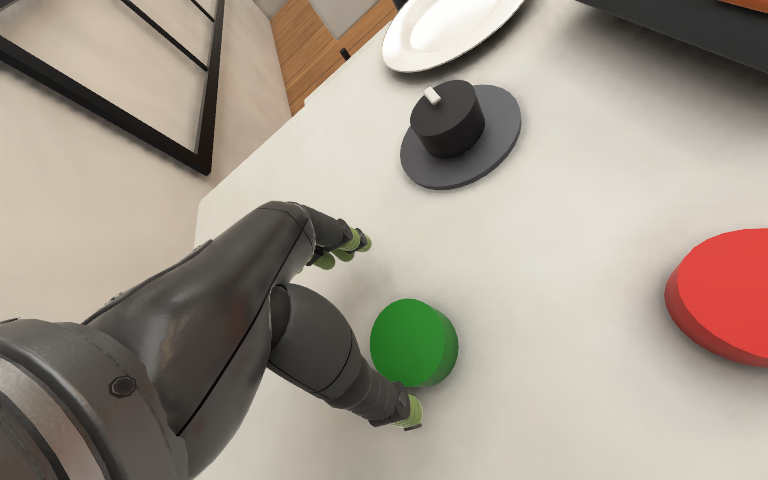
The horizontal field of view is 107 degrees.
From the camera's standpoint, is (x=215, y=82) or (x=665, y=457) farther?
(x=215, y=82)

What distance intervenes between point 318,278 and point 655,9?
12.31 inches

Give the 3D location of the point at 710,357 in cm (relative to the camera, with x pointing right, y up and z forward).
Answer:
(15.0, -5.4, 13.2)

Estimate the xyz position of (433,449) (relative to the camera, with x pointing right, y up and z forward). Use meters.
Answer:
(0.030, -0.128, 0.176)

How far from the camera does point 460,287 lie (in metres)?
0.207

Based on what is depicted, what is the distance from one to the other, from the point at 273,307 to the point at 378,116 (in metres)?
0.301

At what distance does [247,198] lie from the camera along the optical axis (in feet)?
1.414

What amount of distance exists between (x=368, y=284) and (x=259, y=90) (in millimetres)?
2158

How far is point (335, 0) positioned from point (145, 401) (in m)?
1.341

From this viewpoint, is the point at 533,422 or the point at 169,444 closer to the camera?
the point at 169,444

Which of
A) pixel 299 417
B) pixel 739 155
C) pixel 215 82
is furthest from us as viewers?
pixel 215 82

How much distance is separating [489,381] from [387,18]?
8.126 ft

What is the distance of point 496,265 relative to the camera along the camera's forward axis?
0.655 feet

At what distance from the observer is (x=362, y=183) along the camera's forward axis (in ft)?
1.009

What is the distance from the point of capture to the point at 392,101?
33.7 centimetres

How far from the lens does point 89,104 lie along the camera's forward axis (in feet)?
2.428

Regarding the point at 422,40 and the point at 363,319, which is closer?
the point at 363,319

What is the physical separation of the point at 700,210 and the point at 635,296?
58mm

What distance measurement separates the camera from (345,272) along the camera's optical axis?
270 millimetres

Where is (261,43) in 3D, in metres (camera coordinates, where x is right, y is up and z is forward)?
(-1.140, 1.828, 2.681)

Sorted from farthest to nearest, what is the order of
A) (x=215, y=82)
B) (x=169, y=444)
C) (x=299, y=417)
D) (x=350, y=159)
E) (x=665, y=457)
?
(x=215, y=82) > (x=350, y=159) > (x=299, y=417) > (x=665, y=457) > (x=169, y=444)

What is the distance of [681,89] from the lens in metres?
0.182

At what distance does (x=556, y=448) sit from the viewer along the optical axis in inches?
5.80
